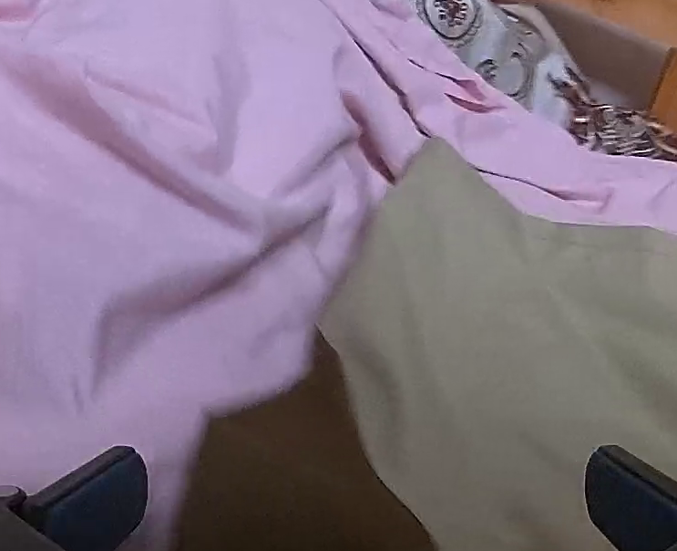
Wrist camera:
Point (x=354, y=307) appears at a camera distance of 280 millimeters.
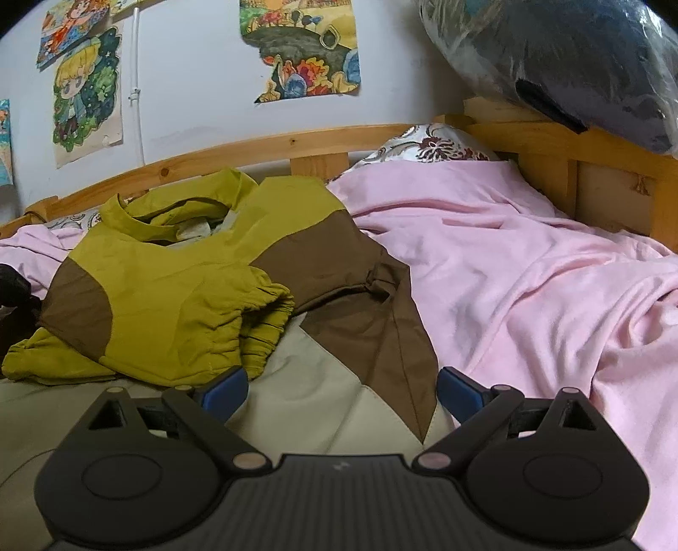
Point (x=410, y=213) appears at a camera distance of 368 millimeters.
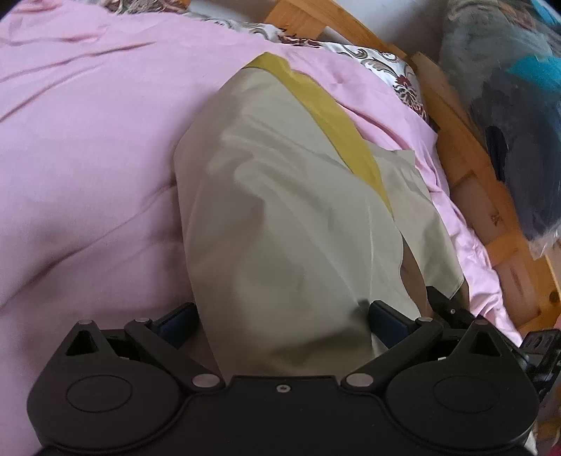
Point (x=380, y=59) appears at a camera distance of 395 millimeters.
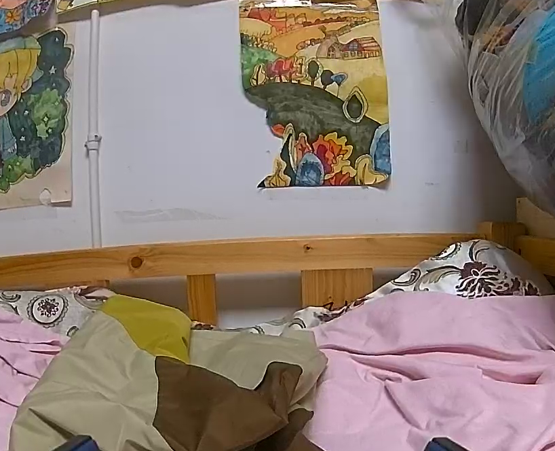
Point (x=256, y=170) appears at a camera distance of 897 millimeters.
